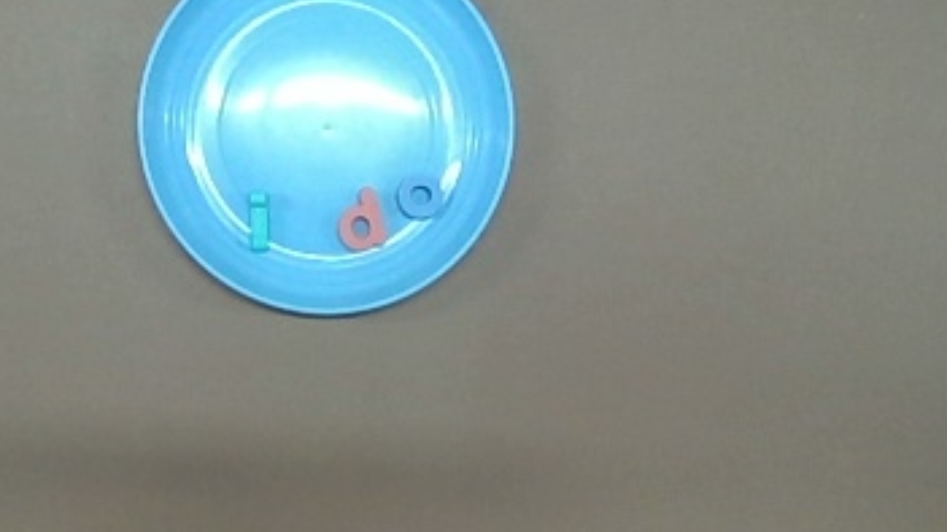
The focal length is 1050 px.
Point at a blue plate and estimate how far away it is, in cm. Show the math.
Position in the image: (327, 125)
Edges: (141, 124), (513, 124)
Span in pixels = 513 - 141 = 372 px
Actual span ≈ 19.7 cm
Distance from the camera = focal length × actual span / span in pixels = 1050 × 19.7 / 372 = 55.6 cm
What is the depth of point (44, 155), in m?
0.565
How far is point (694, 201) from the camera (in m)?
0.588
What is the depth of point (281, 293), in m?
0.561
